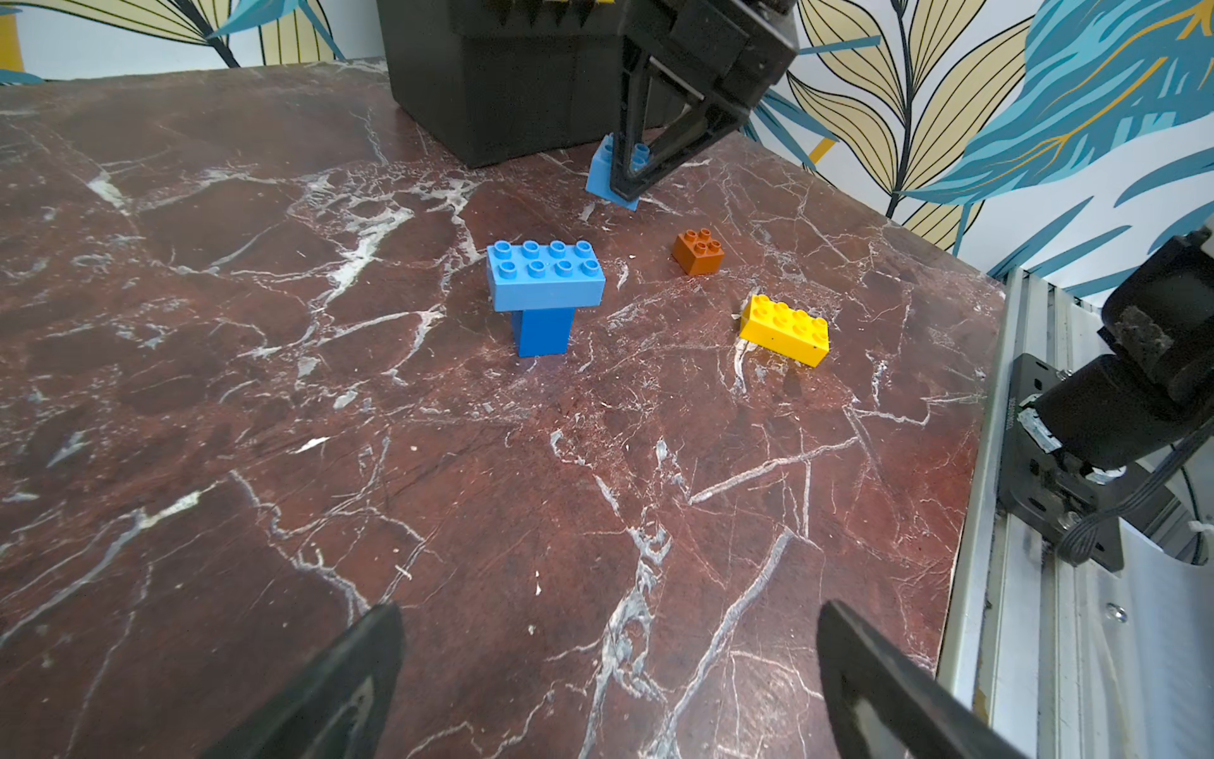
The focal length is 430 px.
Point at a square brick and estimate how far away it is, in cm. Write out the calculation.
Location: (544, 329)
Edge pixels: (513, 334), (570, 331)
Apparent size = √((570 − 513)² + (334 − 331)²) = 57 px
Physical size ≈ 3.6 cm
Distance = focal length × physical size ÷ apparent size = 430 × 3.6 ÷ 57 = 27.2 cm
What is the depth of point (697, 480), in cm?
24.9
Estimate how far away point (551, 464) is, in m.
0.235
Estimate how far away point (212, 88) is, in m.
0.382
